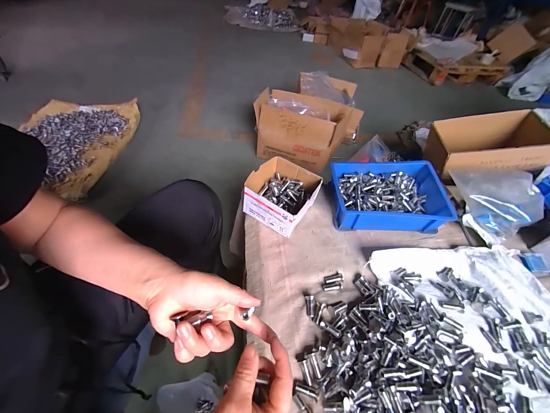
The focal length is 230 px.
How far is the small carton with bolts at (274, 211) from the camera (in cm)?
54.5
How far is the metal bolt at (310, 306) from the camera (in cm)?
42.3
